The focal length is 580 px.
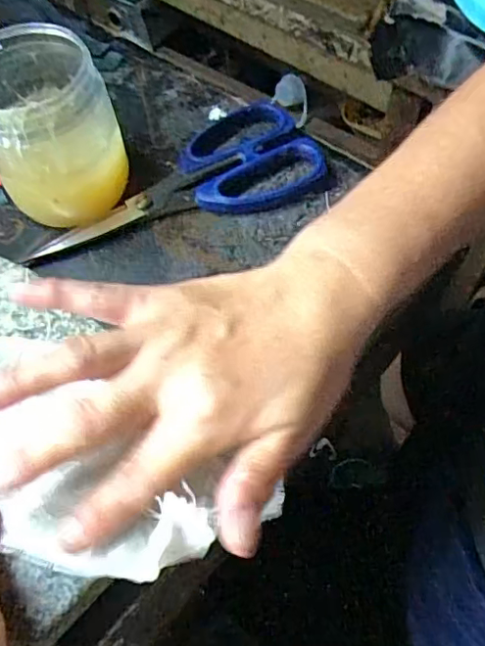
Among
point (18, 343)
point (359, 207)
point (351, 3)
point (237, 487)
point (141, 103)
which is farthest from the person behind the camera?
point (351, 3)

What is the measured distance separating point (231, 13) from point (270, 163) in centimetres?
82.0

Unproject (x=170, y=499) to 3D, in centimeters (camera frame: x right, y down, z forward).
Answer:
(-2.8, 6.9, 22.2)

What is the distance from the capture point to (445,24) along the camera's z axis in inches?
23.77

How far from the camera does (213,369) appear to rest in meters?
0.223

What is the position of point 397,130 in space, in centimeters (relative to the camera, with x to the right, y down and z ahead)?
(19.2, -23.7, 73.2)

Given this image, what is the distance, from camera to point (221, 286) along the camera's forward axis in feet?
0.835

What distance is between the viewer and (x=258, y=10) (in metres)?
1.008

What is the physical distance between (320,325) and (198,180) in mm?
167

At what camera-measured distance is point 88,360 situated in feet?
0.737

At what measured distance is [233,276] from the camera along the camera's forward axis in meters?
0.260

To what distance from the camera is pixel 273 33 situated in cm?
99.0

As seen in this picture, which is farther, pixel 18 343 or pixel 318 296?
pixel 18 343

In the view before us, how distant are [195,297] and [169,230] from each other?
11.6 centimetres

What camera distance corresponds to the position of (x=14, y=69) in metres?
0.336

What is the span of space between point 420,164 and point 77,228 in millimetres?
200

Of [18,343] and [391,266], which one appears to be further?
[18,343]

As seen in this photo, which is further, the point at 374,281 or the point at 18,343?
the point at 18,343

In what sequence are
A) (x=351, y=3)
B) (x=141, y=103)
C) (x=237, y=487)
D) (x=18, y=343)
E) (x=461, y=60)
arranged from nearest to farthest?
(x=237, y=487) → (x=18, y=343) → (x=141, y=103) → (x=461, y=60) → (x=351, y=3)

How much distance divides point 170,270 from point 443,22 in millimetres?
451

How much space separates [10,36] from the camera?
0.322 metres

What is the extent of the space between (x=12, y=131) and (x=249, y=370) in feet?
0.578

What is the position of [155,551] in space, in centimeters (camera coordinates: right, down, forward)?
(-3.5, 9.1, 22.6)
